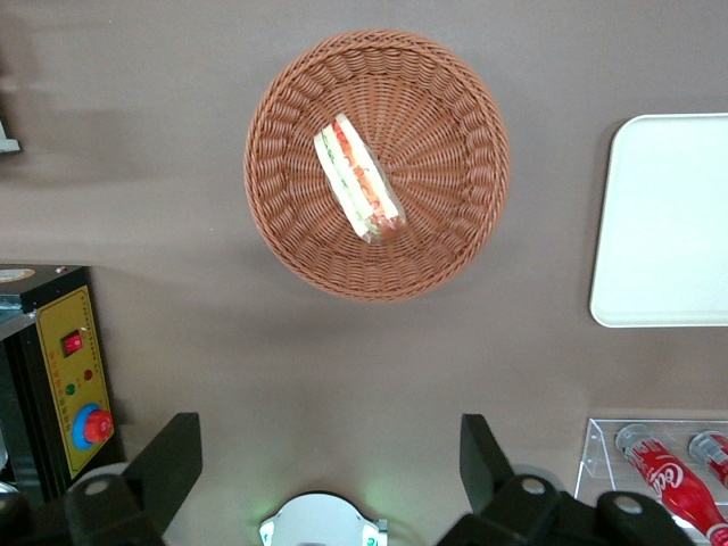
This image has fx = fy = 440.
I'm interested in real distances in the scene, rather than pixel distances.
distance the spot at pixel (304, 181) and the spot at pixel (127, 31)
257 millimetres.

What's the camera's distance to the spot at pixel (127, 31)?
497 millimetres.

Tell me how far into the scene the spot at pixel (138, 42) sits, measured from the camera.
501 millimetres.

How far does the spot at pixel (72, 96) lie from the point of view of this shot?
520 millimetres.

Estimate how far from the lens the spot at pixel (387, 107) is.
505 millimetres.

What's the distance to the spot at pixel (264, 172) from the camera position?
501 millimetres.

